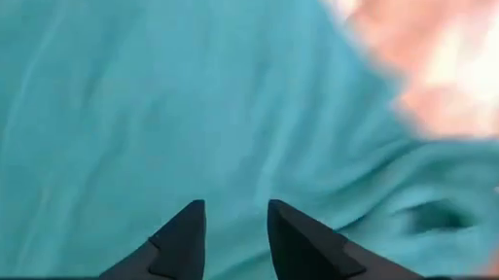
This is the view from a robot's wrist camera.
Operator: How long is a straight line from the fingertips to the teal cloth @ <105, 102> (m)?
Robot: 0.15
